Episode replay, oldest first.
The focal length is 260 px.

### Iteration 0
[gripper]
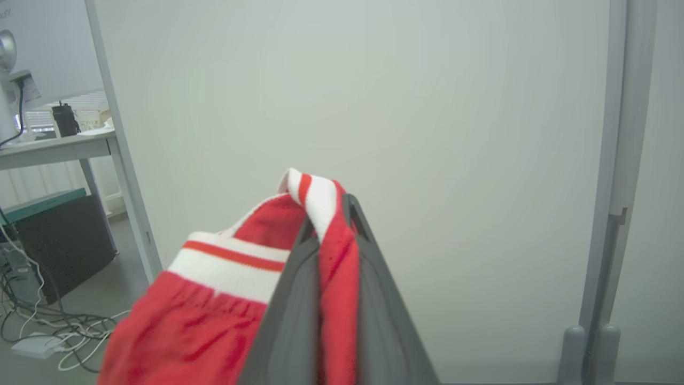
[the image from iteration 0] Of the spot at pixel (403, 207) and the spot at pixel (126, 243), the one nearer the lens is the spot at pixel (403, 207).

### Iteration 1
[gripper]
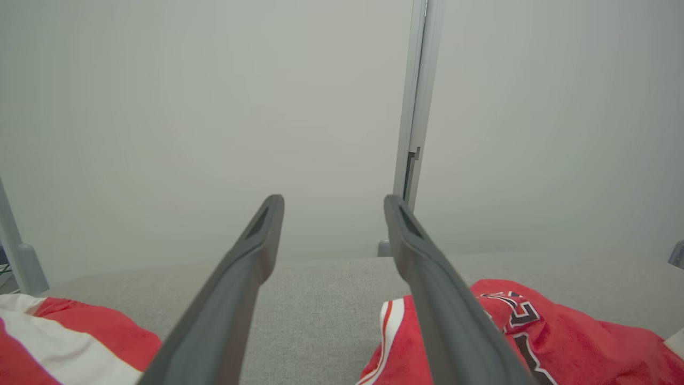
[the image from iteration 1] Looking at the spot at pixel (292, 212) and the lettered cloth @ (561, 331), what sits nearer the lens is the lettered cloth @ (561, 331).
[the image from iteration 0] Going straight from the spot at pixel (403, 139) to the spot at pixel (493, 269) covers 32.7 cm.
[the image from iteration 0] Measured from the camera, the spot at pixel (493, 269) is 53.0 cm away.
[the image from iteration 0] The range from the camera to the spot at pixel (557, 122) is 44.9 cm.
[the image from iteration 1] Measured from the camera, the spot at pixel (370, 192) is 68.7 cm away.
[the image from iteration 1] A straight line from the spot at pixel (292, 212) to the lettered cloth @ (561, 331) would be 55.9 cm long.
